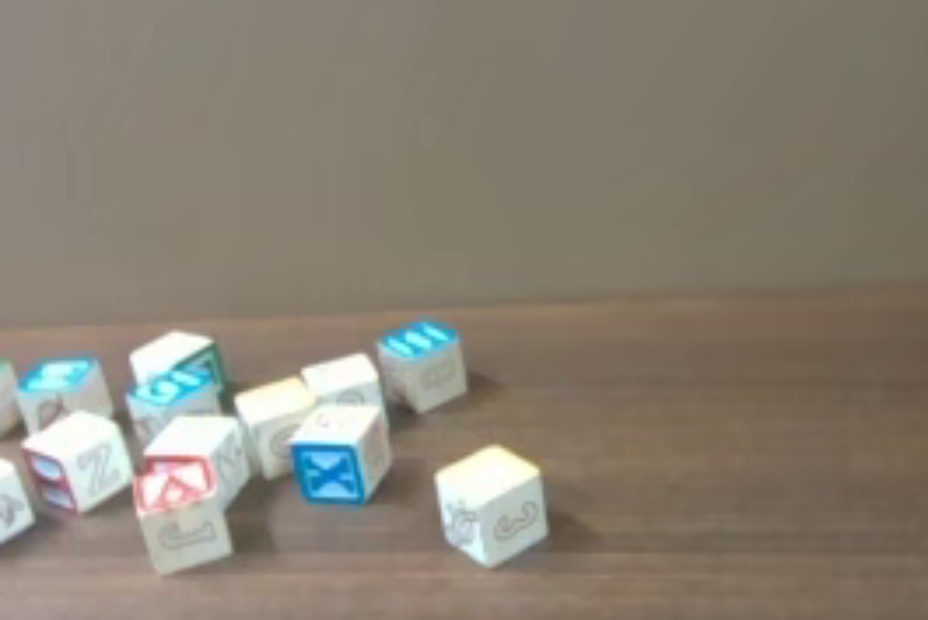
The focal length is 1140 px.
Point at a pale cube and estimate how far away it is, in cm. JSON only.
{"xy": [75, 453], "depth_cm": 47.3}
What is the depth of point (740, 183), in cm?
60.4
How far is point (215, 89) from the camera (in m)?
0.61
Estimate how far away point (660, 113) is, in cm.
59.1
